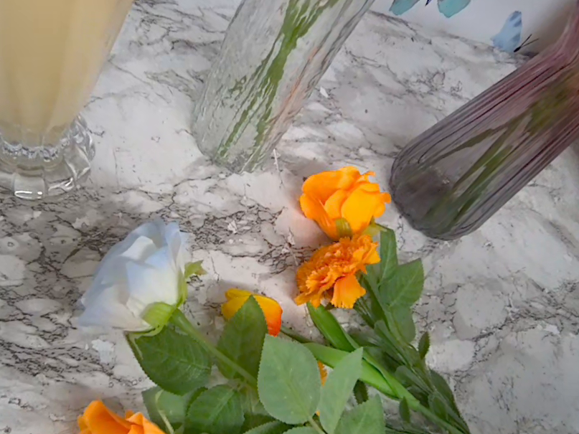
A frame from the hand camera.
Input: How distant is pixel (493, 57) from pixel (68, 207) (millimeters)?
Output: It comes to 627 mm.
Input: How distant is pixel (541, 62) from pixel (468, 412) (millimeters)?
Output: It comes to 264 mm.
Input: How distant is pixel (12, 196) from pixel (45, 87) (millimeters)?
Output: It comes to 110 mm.
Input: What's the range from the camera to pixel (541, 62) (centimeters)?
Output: 38.0 cm or so.
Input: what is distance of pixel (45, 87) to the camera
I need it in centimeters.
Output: Roughly 24.0 cm from the viewpoint.
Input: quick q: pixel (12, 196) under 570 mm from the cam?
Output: yes
